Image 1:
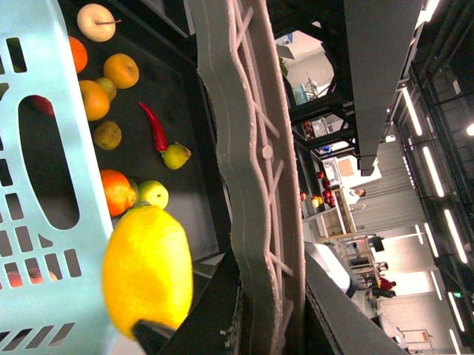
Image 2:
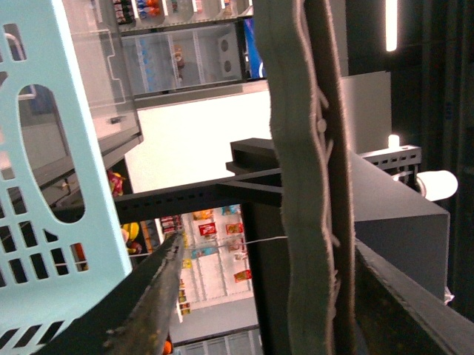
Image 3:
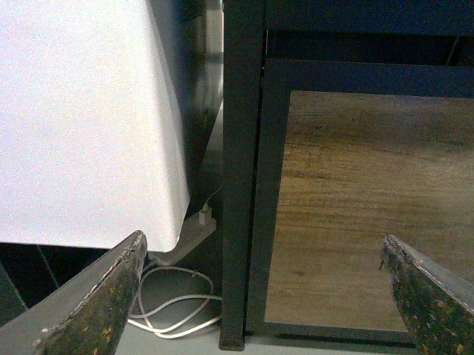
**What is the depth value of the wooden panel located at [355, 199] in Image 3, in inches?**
14.5 inches.

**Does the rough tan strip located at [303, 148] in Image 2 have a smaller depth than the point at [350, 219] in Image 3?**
Yes.

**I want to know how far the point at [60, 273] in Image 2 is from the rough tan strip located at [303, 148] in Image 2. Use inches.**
10.5 inches.

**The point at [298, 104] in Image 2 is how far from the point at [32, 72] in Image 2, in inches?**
8.7 inches.

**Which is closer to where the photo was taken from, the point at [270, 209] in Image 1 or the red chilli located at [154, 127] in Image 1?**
The point at [270, 209] in Image 1.

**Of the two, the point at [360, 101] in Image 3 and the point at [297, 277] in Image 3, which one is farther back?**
The point at [297, 277] in Image 3.

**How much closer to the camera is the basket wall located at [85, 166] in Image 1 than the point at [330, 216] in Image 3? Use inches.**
6.7 inches.

